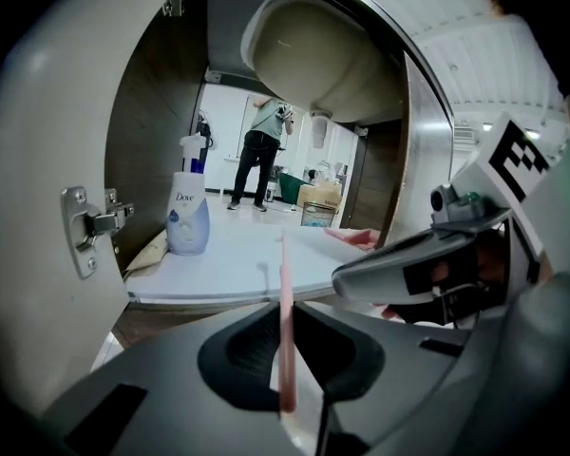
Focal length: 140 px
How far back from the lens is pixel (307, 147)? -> 369.9 cm.
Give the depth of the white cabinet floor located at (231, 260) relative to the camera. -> 21.0 cm.
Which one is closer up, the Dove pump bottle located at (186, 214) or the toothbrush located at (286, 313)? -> The toothbrush.
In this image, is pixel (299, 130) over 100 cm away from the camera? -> Yes.
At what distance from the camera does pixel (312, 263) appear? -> 25.0 cm.
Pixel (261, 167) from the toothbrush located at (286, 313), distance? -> 192.4 cm.
